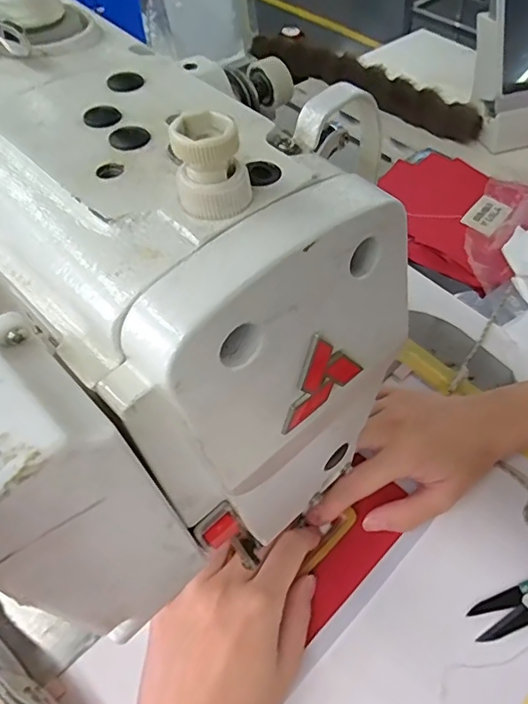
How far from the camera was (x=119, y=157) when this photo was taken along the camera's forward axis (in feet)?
0.57

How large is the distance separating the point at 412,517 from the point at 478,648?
0.269 feet

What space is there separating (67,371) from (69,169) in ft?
0.20

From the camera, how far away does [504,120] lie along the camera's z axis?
0.59 m

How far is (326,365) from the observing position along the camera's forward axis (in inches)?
7.09

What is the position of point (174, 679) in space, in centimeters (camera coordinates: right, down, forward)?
(-3.8, 15.9, 27.7)

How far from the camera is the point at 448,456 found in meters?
0.33

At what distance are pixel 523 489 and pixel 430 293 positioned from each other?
0.637 ft

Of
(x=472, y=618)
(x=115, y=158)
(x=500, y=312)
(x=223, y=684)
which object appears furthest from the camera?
(x=500, y=312)

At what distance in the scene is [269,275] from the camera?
14.0 centimetres

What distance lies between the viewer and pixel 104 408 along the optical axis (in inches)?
5.92

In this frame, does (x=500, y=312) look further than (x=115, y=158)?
Yes

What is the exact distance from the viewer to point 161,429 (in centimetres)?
15.6

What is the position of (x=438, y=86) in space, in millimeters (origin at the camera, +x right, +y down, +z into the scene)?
(258, -382, 729)

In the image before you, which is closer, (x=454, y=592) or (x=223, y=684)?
(x=223, y=684)

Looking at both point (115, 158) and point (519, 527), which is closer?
point (115, 158)

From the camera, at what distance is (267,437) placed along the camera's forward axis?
7.10 inches

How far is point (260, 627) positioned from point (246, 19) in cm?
98.4

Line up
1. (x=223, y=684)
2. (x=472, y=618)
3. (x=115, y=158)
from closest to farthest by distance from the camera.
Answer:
(x=115, y=158) < (x=223, y=684) < (x=472, y=618)

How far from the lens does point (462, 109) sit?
611 millimetres

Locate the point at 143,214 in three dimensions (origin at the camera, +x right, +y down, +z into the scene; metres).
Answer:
(-0.030, -0.038, 0.156)

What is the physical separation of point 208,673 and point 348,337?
0.19 m

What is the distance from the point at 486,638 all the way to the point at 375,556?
0.08 metres
